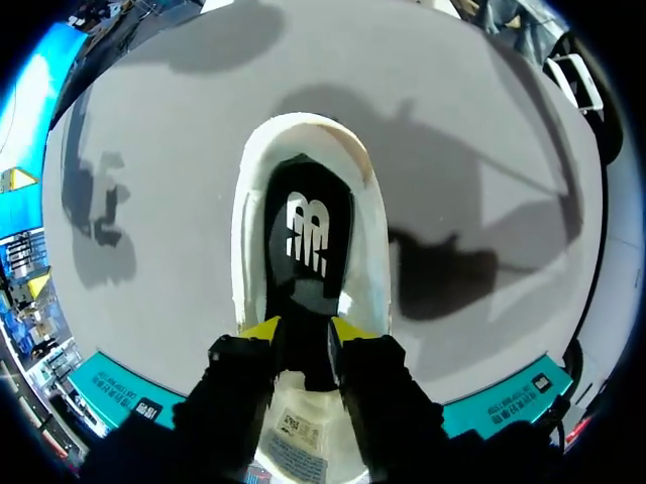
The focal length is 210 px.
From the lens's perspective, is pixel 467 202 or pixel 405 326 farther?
pixel 405 326

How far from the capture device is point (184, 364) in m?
0.232

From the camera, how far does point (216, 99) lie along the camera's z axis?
6.53 inches

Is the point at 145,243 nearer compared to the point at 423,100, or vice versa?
the point at 423,100

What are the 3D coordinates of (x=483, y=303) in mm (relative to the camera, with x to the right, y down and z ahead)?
(209, 78, 193)

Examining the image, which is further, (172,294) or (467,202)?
(172,294)

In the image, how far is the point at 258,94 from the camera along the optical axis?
0.164m

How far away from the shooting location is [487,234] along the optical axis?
177 millimetres

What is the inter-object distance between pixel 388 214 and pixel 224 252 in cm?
15.7

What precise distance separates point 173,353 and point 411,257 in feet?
1.101

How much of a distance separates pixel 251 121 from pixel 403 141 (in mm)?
140

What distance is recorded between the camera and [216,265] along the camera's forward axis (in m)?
0.198

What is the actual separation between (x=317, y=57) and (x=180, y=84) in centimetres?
15.9

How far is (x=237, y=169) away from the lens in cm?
18.0

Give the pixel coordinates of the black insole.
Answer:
(308,228)

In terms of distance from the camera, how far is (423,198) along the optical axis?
176 millimetres

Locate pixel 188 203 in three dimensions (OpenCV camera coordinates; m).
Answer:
(-0.127, -0.037, 0.188)

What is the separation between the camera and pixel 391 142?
0.552ft
